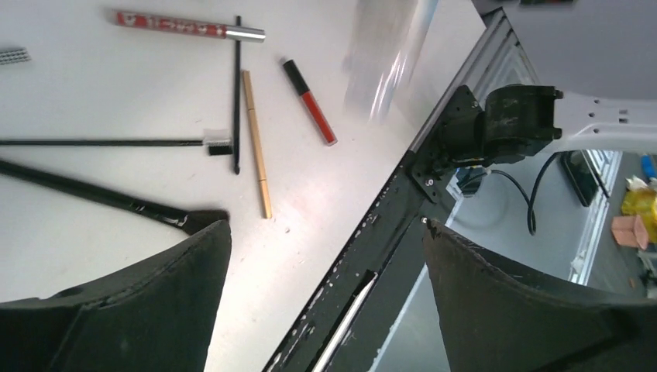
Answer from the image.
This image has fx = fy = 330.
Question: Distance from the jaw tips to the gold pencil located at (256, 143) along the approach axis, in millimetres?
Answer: About 172 mm.

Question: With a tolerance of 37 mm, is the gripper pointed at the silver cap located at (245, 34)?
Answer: Nope.

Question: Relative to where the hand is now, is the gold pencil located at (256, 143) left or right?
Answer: Left.

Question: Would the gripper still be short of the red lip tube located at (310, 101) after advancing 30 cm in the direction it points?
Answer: Nope.

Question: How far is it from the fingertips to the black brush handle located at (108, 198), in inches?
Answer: About 8.5 in.

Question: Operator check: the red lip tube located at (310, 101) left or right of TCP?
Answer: Left.

